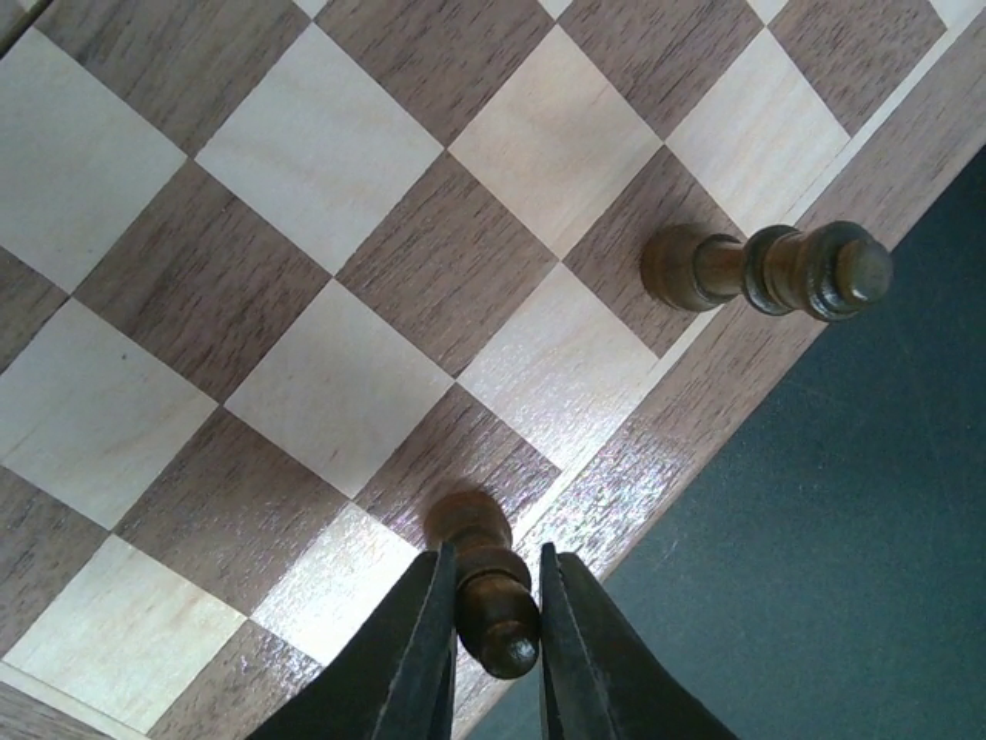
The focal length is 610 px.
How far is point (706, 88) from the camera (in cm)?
11.6
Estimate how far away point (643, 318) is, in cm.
12.2
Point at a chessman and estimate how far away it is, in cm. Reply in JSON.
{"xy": [829, 270], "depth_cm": 7.8}
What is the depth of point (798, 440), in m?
0.16
